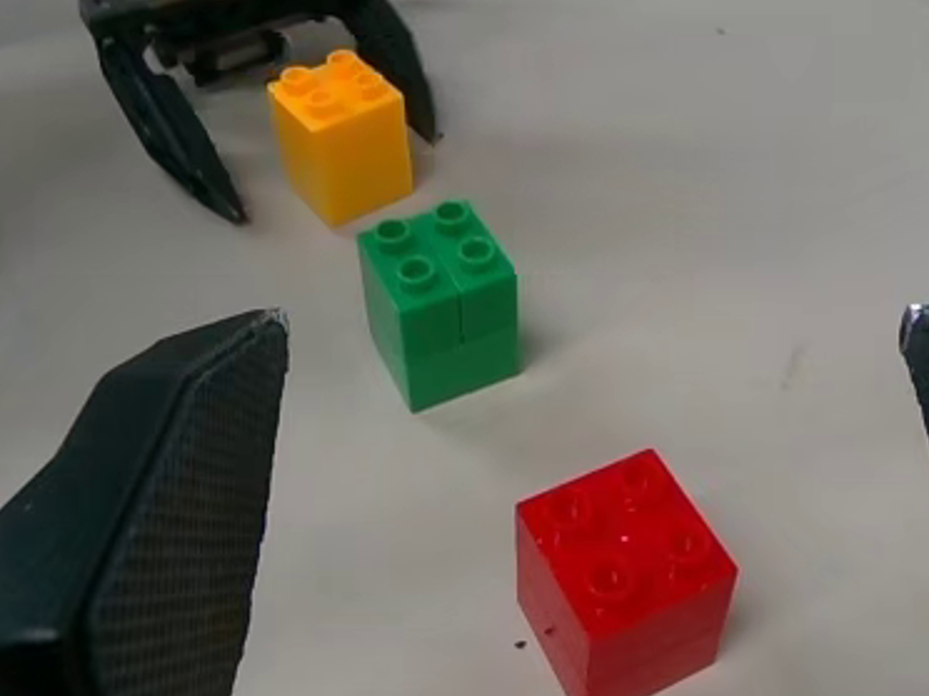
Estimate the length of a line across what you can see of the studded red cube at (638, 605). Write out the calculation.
Actual span ≈ 4.3 cm
Opposite edges: (575, 480), (676, 681)
Span in the image = √((676 - 575)² + (681 - 480)²) = 225 px
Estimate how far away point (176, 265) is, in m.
0.285
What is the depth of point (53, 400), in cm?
24.7
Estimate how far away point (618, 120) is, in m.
0.331
